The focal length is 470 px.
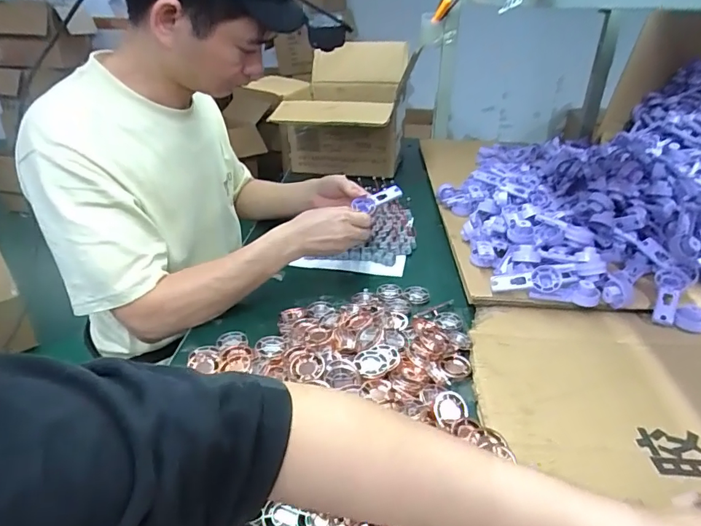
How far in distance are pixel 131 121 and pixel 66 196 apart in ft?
0.47

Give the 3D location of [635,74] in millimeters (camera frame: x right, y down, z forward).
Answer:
(688, -454, 1137)

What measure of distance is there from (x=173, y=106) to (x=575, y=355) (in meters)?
0.67

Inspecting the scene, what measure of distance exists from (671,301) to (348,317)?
451 mm

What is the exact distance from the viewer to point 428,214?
1025 mm

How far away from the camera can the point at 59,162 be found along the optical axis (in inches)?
22.74

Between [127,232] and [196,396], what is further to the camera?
[127,232]

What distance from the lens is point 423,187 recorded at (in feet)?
3.83

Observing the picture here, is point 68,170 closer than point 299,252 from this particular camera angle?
Yes

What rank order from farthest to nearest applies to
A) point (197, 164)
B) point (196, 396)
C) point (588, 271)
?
point (197, 164) → point (588, 271) → point (196, 396)

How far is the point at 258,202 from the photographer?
948mm

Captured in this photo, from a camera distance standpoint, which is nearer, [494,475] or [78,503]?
[78,503]

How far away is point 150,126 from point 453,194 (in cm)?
59.8

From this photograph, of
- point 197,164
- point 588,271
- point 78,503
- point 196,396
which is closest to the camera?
point 78,503

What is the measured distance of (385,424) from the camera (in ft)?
0.97

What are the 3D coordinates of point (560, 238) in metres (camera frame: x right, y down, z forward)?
(0.325, -0.038, 0.728)

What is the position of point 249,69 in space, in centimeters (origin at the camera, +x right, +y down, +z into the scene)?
(-14.2, -27.3, 66.5)

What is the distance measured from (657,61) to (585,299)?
79.4cm

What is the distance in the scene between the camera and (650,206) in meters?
0.78

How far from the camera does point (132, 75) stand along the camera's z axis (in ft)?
2.25

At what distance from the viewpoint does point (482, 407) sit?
50.9 centimetres

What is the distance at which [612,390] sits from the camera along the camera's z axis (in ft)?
1.73

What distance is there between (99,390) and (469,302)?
0.52 m
